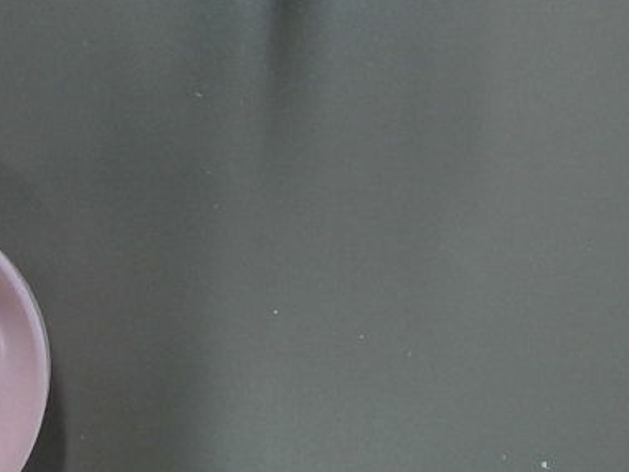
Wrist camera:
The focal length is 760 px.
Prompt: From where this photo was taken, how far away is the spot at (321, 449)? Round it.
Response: 0.34 m.

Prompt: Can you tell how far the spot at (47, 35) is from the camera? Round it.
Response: 0.33 m.

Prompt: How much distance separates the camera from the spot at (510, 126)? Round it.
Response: 0.35 m.

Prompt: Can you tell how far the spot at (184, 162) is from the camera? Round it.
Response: 0.33 m.

